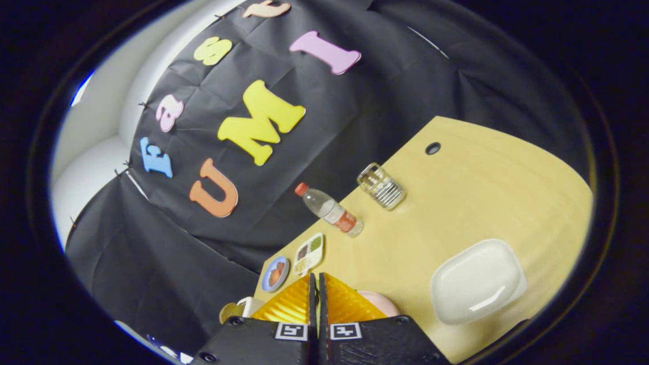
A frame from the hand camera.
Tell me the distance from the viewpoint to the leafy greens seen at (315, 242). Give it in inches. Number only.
24.4
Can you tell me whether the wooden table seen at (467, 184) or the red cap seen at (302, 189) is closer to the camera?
wooden table
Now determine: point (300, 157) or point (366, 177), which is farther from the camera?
point (300, 157)
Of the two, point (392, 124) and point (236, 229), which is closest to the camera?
point (392, 124)
